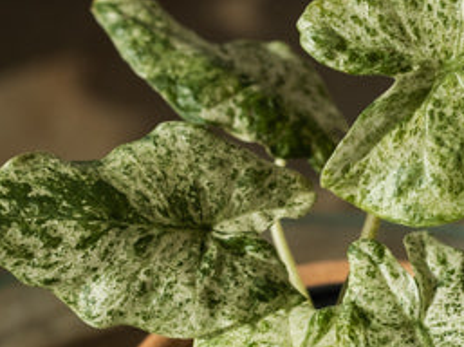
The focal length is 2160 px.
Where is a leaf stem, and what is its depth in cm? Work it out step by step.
Pixel: (287, 259)
Endpoints: (273, 225), (311, 302)
Span in the image = √((311 - 273)² + (302 - 225)²) = 86 px
Actual span ≈ 2.8 cm
Depth = focal length × actual span / span in the image = 2160 × 2.8 / 86 = 70.3 cm
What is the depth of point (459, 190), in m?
0.60
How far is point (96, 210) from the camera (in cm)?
61.3
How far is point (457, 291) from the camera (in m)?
0.64
